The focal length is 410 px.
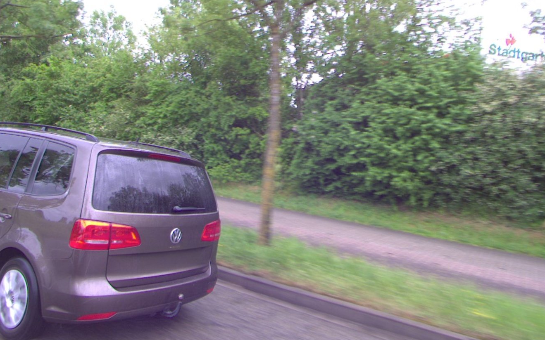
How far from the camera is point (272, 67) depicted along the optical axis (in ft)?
21.2

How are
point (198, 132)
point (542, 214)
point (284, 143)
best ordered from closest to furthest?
point (542, 214) → point (284, 143) → point (198, 132)

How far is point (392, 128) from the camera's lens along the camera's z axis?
11794mm

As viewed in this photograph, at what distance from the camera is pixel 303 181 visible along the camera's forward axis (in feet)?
46.6

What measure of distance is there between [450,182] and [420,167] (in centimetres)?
91

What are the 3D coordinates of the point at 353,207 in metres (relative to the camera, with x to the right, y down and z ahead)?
(2.60, 1.16, 12.91)

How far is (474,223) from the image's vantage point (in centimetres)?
1136

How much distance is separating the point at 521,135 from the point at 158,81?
14067 mm

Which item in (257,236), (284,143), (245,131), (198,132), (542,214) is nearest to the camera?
(257,236)

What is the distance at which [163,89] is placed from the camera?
1846 centimetres

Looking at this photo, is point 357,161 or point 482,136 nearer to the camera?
point 482,136

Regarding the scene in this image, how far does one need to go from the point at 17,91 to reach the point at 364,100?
19573 millimetres

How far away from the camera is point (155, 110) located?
17778mm

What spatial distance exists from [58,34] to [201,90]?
6.68 m

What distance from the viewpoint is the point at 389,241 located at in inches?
352

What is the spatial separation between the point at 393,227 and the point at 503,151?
3.46m

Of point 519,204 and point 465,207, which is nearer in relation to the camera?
point 519,204

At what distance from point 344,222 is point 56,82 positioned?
1815cm

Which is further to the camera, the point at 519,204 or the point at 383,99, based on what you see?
the point at 383,99

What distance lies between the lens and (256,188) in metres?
15.5

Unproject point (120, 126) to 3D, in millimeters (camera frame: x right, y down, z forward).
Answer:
(-6802, -1880, 18553)

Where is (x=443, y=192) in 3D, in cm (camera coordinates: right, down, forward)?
(508, 66, 1198)

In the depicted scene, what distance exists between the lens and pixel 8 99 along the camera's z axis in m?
23.9
